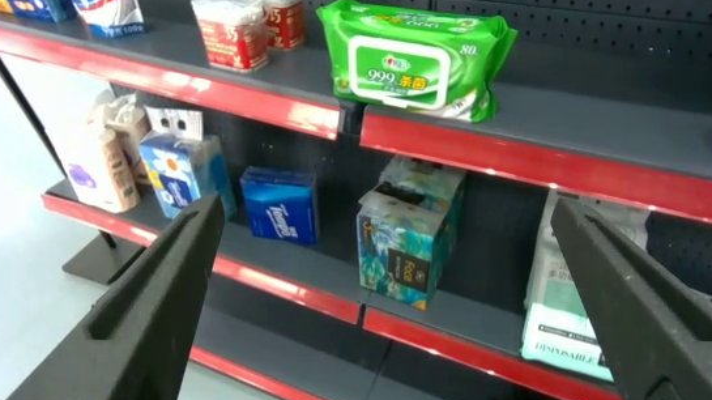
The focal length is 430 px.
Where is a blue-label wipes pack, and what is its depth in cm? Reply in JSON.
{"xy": [107, 20], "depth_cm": 66.4}
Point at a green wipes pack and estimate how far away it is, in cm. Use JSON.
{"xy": [418, 59], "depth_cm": 45.1}
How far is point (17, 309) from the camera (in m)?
1.33
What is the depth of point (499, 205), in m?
0.88
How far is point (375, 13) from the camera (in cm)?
47.7
